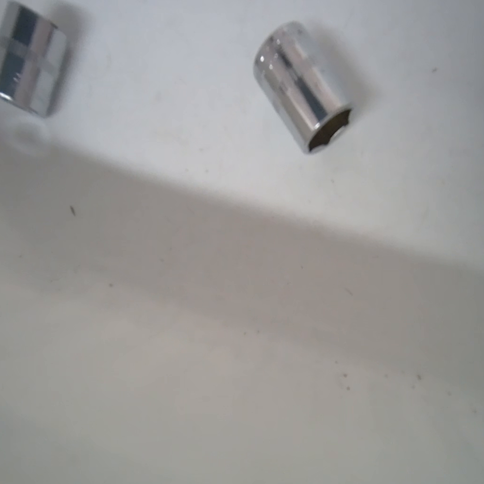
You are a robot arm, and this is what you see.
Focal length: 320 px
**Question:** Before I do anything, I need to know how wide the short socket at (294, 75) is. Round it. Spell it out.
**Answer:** two centimetres

